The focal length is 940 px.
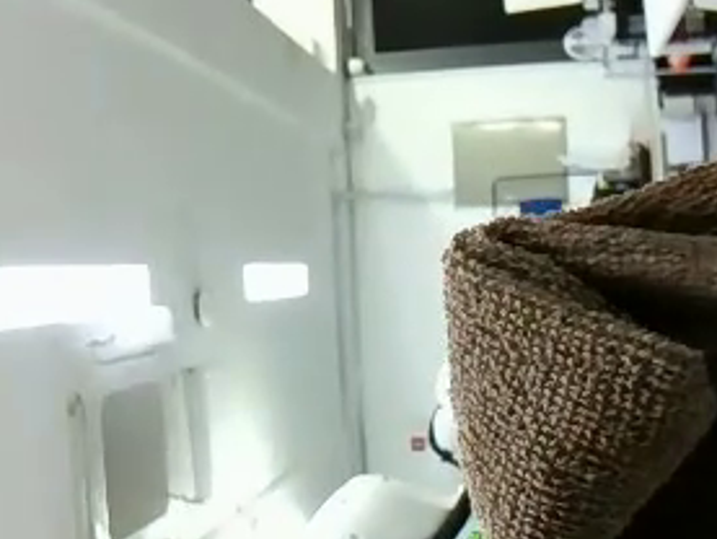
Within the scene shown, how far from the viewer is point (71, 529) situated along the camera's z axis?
8.964 ft

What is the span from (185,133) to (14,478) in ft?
5.876

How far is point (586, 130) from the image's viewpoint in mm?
5888

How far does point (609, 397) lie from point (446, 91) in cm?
615.3

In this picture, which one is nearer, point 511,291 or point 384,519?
point 511,291

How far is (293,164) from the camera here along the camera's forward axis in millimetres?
5290

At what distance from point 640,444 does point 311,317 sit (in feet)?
17.314

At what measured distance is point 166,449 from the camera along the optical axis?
11.176ft

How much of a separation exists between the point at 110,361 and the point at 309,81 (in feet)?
9.816

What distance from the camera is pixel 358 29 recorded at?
6.234 m

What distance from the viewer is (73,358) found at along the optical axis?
2.854 meters

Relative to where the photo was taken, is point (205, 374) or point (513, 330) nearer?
point (513, 330)

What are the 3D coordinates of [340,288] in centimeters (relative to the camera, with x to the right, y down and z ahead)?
(-11.5, 12.2, 602.5)

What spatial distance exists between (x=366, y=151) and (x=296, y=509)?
98.19 inches

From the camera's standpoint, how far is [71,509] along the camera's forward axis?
2763mm

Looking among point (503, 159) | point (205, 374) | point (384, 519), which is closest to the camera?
point (384, 519)

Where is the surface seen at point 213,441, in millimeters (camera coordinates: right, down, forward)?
(-604, 714, 3856)

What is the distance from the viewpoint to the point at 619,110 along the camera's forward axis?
19.105 ft

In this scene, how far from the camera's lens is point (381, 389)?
619.4 cm

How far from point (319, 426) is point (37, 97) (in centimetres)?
309.7

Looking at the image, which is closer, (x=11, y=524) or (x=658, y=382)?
(x=658, y=382)

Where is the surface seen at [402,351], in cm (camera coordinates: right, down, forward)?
(29.0, 53.2, 617.2)

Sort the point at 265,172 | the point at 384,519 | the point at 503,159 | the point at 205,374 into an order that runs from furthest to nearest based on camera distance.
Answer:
the point at 503,159 > the point at 265,172 > the point at 205,374 > the point at 384,519
